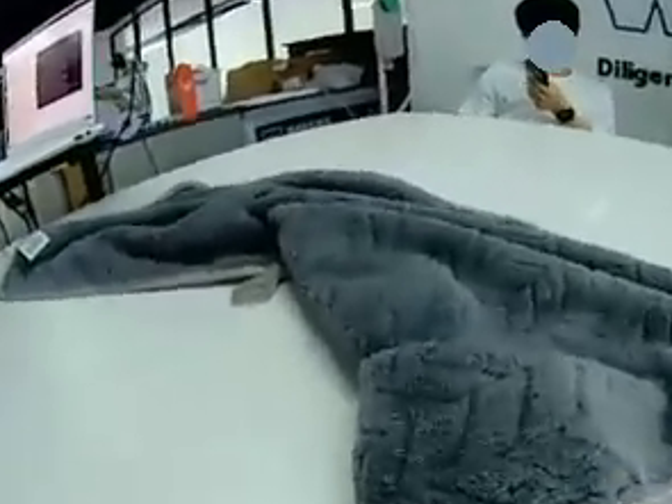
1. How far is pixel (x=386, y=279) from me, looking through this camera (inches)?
about 10.0 in
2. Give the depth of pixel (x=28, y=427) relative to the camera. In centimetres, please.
about 23.3 cm
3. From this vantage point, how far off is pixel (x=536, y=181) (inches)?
about 21.7 in
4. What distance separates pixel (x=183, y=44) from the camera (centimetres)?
about 529.1 cm
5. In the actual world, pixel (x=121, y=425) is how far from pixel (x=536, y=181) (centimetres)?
about 51.5 cm
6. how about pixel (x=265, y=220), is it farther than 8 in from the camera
yes
